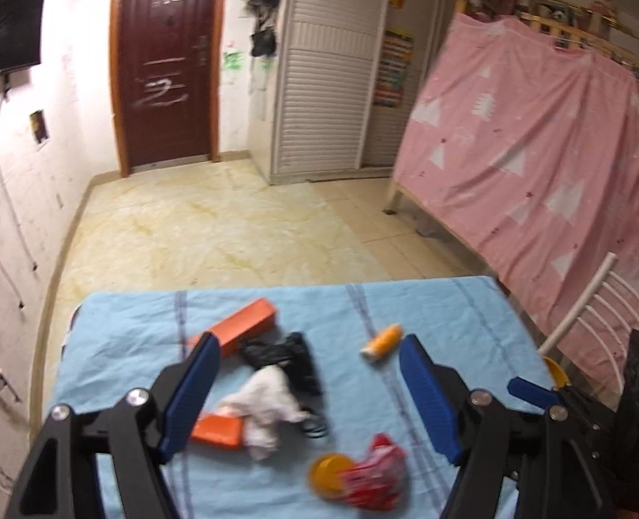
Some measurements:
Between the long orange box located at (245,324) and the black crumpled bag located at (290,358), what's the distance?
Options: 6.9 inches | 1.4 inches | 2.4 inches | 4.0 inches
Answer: 2.4 inches
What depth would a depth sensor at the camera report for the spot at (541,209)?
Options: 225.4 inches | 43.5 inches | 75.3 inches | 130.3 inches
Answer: 43.5 inches
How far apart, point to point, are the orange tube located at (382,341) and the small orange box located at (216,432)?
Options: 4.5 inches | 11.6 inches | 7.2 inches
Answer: 7.2 inches
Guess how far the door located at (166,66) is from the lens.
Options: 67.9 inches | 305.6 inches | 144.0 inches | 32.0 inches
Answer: 67.9 inches
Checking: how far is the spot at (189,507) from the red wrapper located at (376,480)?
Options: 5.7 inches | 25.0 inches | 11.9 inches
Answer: 5.7 inches
